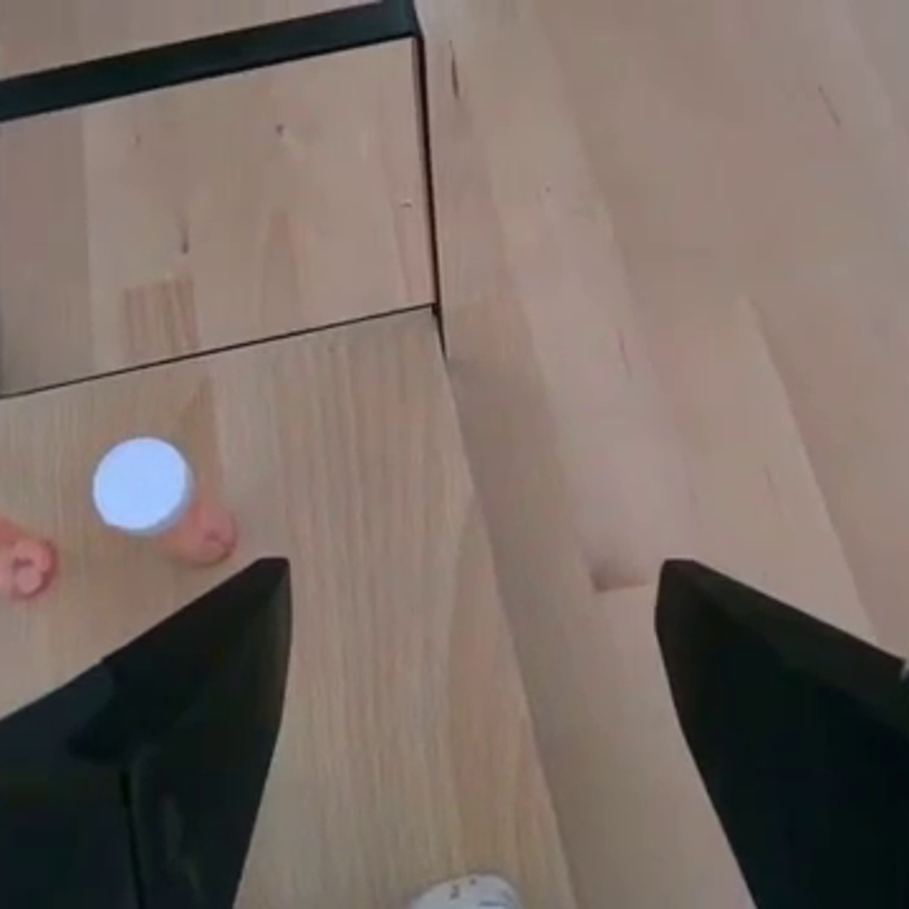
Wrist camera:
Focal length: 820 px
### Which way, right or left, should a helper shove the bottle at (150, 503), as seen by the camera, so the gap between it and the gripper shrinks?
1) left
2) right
2

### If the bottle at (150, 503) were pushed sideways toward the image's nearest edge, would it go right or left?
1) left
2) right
1

